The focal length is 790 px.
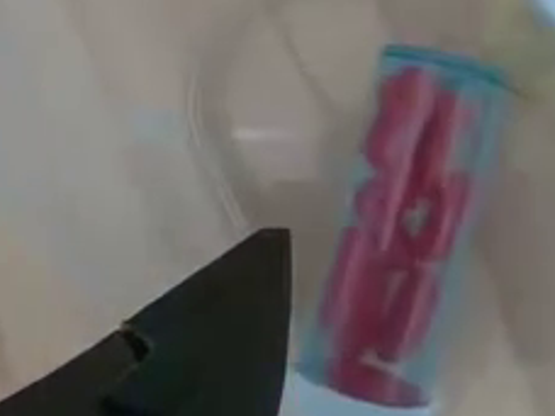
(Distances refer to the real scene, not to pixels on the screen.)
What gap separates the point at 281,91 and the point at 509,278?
5.6cm

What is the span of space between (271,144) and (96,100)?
1.37 inches

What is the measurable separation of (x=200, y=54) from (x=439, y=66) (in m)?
0.05

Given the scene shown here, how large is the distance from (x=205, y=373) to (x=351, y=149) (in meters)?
0.08

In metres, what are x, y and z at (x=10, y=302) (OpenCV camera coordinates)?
(-0.050, 0.017, 0.160)

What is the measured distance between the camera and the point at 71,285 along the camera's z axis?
0.16 meters

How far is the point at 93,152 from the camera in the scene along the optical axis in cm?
15.5

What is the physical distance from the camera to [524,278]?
0.474 feet

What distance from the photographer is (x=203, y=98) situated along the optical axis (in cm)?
15.1

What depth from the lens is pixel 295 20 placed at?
5.79 inches

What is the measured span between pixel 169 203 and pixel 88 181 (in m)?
0.02

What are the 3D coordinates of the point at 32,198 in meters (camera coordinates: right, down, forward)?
(-0.046, -0.002, 0.157)

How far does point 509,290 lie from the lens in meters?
0.14

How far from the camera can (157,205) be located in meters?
0.15

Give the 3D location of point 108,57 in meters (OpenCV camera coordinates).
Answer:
(-0.032, -0.029, 0.153)

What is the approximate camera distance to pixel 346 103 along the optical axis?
0.482 feet

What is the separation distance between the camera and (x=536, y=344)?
145 millimetres

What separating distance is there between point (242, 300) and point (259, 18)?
0.259 feet
